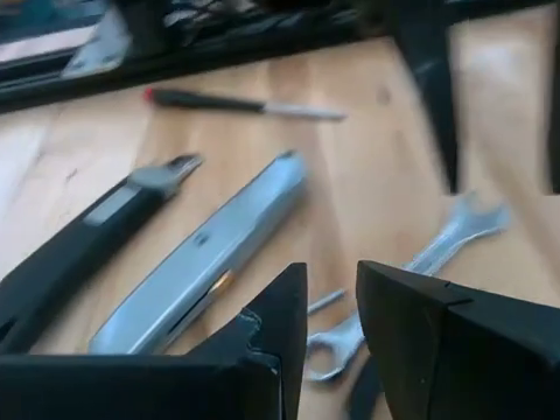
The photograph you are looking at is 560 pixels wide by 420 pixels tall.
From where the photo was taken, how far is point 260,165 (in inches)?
9.75

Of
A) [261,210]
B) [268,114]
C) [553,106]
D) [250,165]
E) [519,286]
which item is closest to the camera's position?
[553,106]

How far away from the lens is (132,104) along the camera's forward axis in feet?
1.098

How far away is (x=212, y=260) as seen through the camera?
7.23 inches

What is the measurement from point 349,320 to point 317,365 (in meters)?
0.024

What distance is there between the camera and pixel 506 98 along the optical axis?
24.0 cm

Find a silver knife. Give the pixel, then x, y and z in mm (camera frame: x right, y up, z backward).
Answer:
[202,263], at (-37, -25, -183)

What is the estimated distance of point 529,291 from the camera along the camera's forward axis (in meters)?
0.156

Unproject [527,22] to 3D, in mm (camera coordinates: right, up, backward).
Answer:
(202, 153, -294)

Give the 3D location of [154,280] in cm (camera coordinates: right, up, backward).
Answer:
(-5.9, -3.3, -18.2)

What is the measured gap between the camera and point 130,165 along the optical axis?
278mm

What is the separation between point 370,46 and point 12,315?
30.7 centimetres

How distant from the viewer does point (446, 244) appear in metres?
0.178

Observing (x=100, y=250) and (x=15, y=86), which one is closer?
(x=100, y=250)

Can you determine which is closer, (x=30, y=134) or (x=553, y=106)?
(x=553, y=106)

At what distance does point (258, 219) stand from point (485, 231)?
0.113 m

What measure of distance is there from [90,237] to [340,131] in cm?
16.4

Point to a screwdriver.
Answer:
(237, 106)

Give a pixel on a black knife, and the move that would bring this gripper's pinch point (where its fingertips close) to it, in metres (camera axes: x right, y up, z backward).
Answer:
(81, 246), offset (-0.121, 0.001, -0.096)

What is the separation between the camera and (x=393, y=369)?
0.080 m
